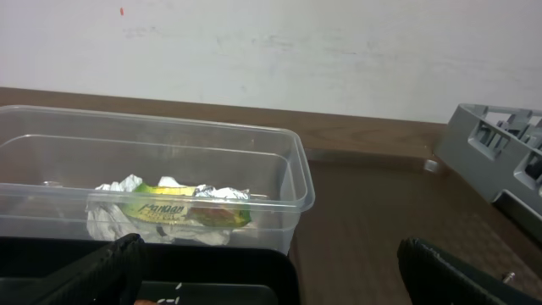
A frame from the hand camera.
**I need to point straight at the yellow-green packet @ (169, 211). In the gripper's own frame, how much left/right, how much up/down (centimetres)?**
8.3 cm left; 6.8 cm down

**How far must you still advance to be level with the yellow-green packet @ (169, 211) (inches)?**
4.2 in

